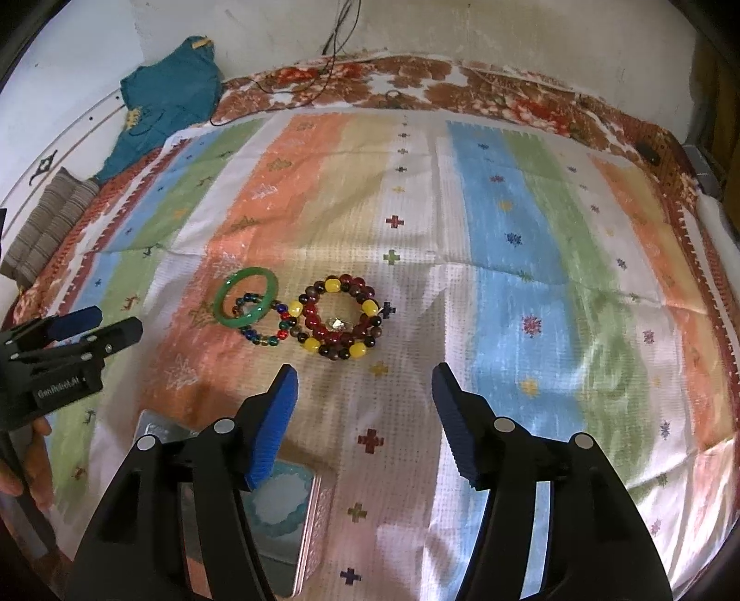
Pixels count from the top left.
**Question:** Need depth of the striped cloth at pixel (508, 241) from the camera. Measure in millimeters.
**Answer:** Approx. 297 millimeters.

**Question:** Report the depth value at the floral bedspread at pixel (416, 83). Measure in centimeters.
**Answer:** Approx. 55.5 centimeters.

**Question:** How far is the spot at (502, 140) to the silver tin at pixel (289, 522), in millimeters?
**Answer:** Approx. 633 millimeters.

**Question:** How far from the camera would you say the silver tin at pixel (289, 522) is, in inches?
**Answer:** Approx. 6.4 inches.

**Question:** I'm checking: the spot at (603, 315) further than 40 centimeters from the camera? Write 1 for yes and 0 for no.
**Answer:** 0

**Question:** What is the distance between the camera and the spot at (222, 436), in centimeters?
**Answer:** Approx. 6.9 centimeters.

